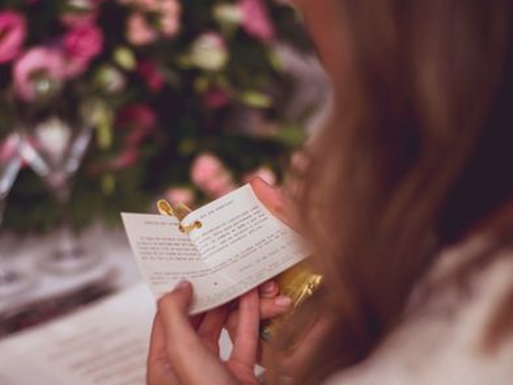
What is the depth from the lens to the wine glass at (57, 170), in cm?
161.7
